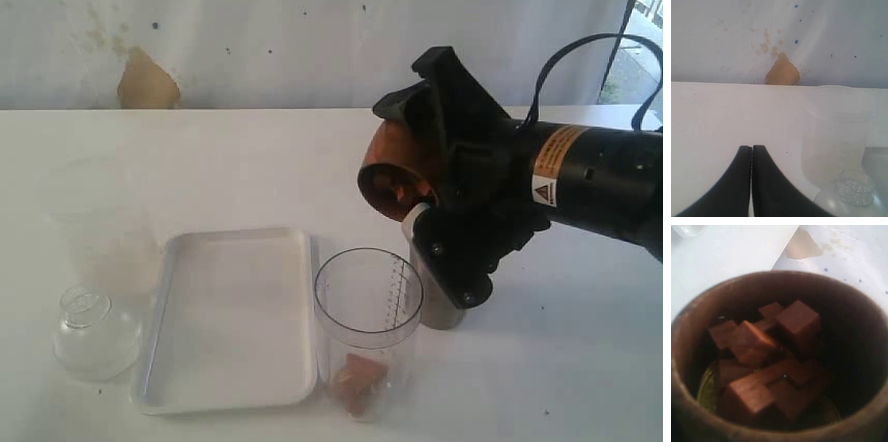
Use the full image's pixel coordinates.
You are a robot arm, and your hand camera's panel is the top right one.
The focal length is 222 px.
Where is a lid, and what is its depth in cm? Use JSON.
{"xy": [853, 192], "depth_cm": 27.5}
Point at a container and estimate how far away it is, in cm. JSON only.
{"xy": [837, 131], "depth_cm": 29.4}
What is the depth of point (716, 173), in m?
0.385
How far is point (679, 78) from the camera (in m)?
0.783
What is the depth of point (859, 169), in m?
0.343
